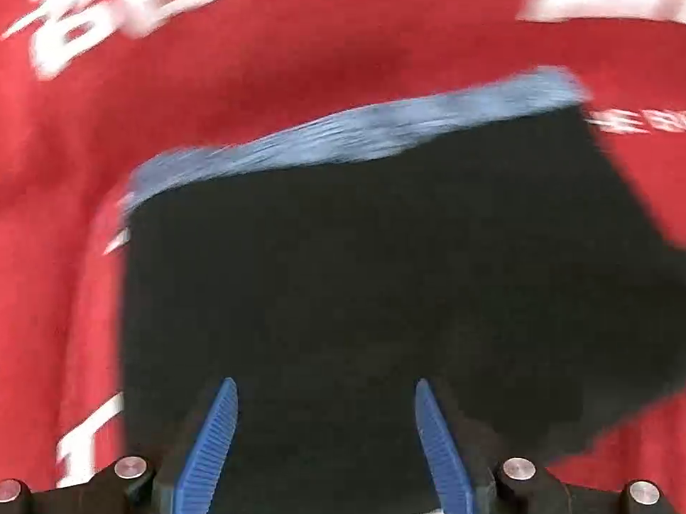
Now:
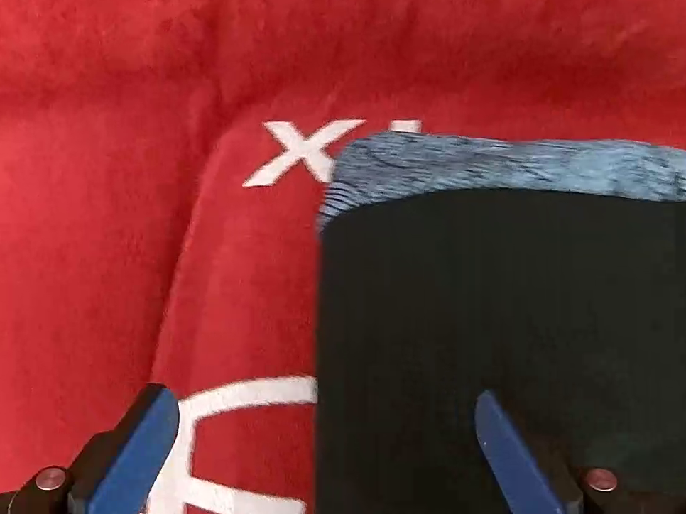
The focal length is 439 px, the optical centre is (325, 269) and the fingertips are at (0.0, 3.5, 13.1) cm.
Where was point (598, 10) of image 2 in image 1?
[336, 10]
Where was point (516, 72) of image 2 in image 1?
[295, 90]
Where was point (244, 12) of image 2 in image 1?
[64, 125]
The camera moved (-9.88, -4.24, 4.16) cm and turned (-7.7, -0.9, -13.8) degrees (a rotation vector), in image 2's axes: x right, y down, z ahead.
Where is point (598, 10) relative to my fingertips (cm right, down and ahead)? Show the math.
Same point in image 1: (336, 10)
Lens distortion: too large to triangulate
Depth ~ 17.2 cm
Right of the camera ~ 14.8 cm
Down from the camera ~ -14.0 cm
Offset = (right, down, depth) - fingertips = (14.8, -14.0, 17.2) - (0.0, 3.5, 13.1) = (14.8, -17.5, 4.1) cm
Is that point where the fingertips would close? no
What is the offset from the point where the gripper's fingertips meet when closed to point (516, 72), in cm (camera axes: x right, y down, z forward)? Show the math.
Same point in image 1: (295, 90)
Lens distortion: too large to triangulate
Depth ~ 23.1 cm
Right of the camera ~ 11.7 cm
Down from the camera ~ -12.0 cm
Offset = (right, down, depth) - fingertips = (11.7, -12.0, 23.1) - (0.0, 3.5, 13.1) = (11.7, -15.5, 10.0) cm
Is that point where the fingertips would close? no
